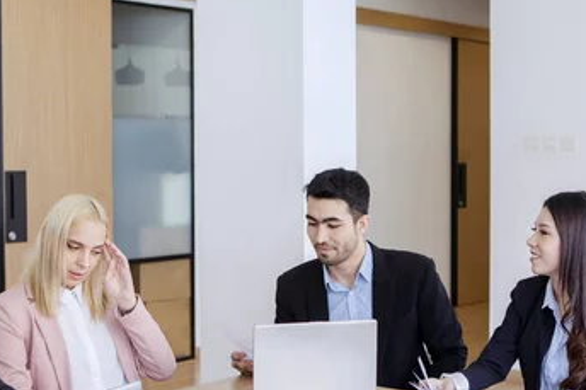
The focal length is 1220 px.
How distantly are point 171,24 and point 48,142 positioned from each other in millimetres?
1427

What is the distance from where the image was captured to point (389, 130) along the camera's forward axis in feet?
34.5

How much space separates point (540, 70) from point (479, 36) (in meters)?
4.42

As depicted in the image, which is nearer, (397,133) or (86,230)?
(86,230)

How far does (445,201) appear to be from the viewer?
11.3 m

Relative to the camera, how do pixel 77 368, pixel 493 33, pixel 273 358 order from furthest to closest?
pixel 493 33, pixel 77 368, pixel 273 358

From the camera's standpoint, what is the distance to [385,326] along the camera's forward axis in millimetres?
3986

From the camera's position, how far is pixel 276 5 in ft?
15.2

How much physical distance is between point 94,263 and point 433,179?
7587mm

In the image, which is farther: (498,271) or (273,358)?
(498,271)

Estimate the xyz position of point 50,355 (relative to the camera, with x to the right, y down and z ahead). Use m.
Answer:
(-0.74, 0.49, 3.69)

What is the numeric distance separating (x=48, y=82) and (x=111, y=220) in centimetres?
105

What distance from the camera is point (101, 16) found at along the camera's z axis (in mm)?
7615

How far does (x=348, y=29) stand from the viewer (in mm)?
4749

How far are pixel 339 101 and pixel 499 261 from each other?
311 centimetres

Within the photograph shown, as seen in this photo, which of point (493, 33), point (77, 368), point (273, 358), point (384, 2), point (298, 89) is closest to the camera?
point (273, 358)

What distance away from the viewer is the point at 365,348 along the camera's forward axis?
10.6 feet

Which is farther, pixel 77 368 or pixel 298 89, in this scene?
pixel 298 89

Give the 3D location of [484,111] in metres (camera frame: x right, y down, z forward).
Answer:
(1.83, -0.80, 11.80)

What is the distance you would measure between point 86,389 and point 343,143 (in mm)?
1554

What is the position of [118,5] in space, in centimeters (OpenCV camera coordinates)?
(-112, -121, 784)

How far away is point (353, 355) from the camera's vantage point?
323 centimetres

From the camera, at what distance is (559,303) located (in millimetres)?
3640
